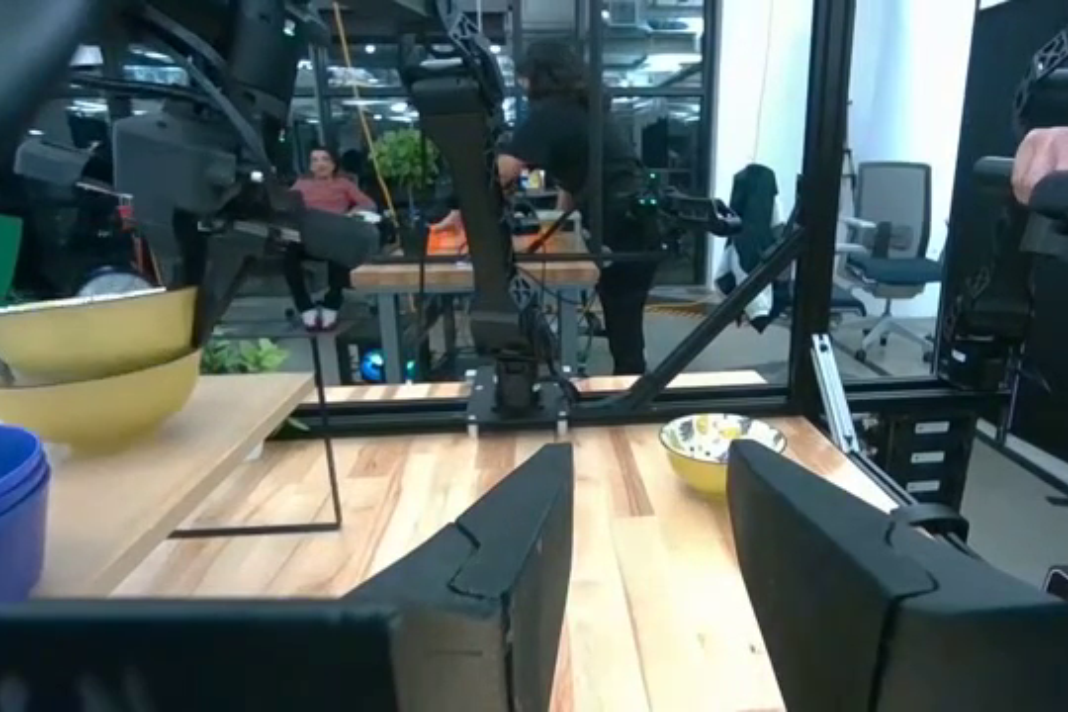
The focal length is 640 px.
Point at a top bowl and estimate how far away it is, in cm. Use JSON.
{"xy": [86, 337], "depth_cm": 34.7}
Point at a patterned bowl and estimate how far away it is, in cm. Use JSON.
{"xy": [697, 438], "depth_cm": 68.9}
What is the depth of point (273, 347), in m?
0.71
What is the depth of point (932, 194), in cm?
346.6
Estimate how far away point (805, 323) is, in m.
0.81
